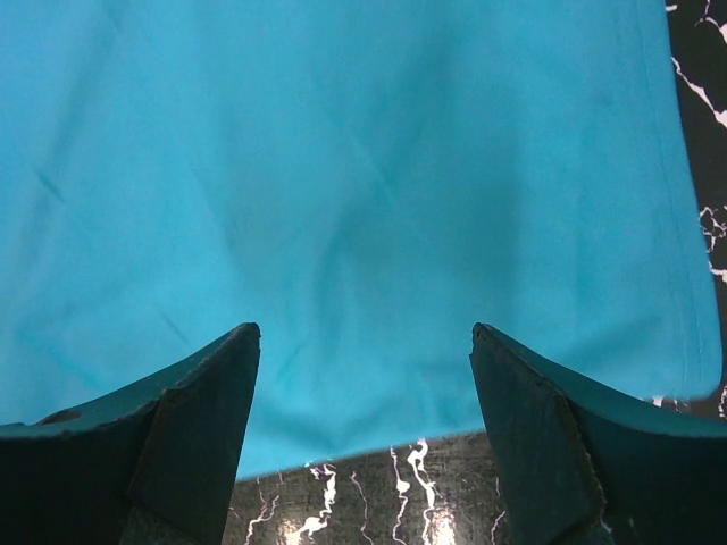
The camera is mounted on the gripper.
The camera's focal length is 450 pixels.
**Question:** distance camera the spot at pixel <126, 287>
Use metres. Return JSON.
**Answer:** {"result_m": 0.223}

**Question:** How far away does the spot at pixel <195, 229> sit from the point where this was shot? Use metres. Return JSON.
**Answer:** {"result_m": 0.212}

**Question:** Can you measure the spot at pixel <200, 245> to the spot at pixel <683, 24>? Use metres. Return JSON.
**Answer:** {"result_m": 0.233}

